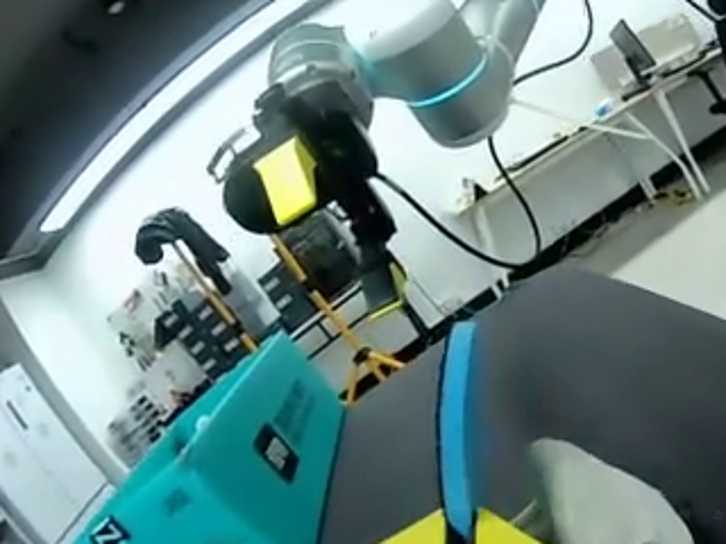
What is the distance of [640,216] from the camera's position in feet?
9.258

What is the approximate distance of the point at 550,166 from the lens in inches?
118.60

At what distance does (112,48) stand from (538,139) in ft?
10.130

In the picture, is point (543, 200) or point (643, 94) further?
point (543, 200)

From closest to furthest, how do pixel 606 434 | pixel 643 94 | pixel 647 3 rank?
pixel 606 434
pixel 643 94
pixel 647 3

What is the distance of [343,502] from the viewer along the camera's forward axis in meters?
0.451

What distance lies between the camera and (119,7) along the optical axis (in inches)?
104.06

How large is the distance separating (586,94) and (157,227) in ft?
9.368

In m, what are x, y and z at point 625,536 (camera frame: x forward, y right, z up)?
(0.102, 0.070, -0.072)

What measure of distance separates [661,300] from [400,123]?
2863 millimetres

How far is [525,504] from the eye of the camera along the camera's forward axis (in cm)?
27.2

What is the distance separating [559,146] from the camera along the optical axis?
2.543m

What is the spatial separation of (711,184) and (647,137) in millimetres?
522

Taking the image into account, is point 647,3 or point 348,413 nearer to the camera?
point 348,413

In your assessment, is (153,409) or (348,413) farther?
(153,409)

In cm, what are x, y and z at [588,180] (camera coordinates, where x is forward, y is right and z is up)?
(304.7, 154.0, 68.9)

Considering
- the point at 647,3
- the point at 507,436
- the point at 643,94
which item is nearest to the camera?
the point at 507,436

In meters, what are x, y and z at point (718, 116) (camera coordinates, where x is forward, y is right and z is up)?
(2.721, 2.537, 1.296)

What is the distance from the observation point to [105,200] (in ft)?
11.218

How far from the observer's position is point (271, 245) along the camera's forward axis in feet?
9.959

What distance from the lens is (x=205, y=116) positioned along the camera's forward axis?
3.236 metres

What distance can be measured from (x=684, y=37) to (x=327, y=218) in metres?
2.947

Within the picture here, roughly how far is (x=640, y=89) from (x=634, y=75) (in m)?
0.175
